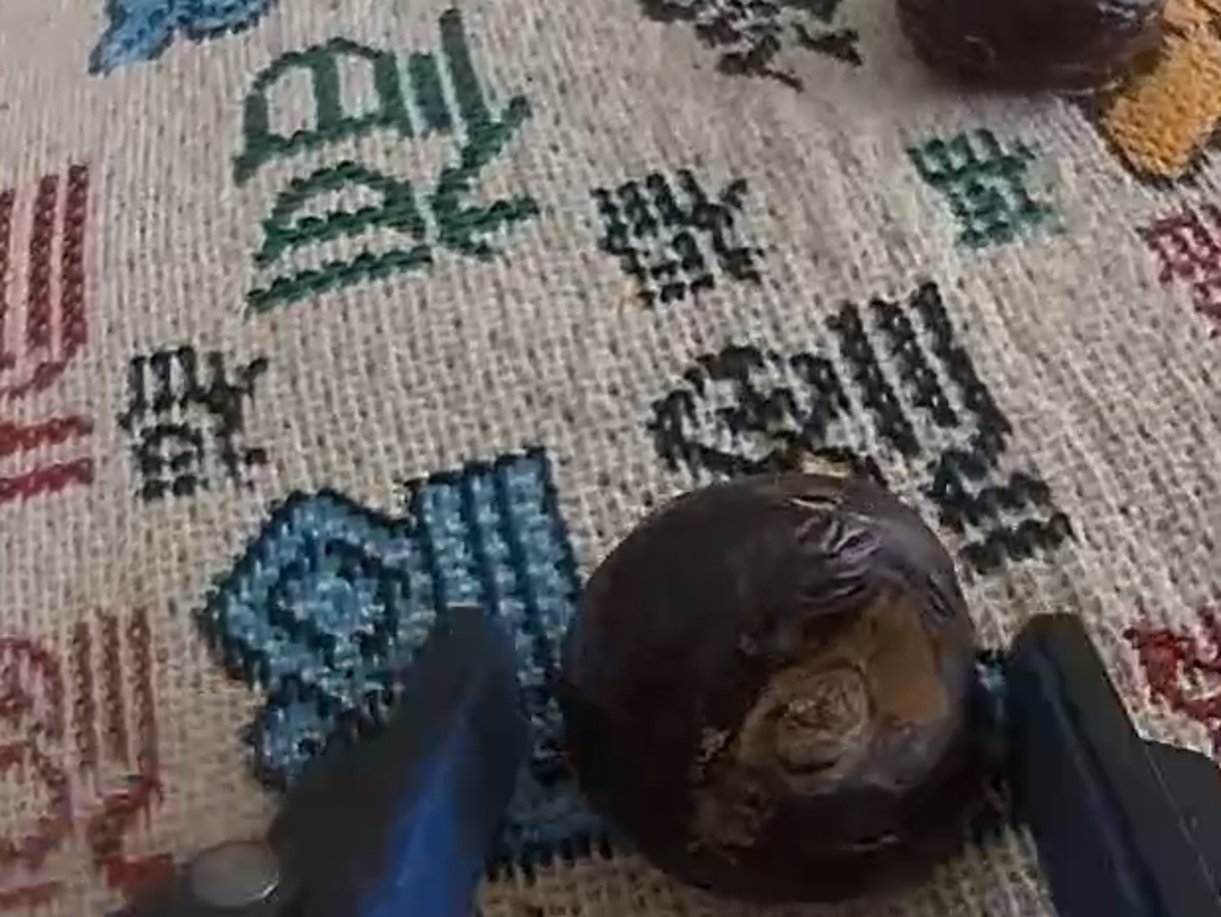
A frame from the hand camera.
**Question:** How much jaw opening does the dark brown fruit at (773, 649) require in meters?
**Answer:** 0.037

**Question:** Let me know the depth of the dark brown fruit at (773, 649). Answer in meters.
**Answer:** 0.100

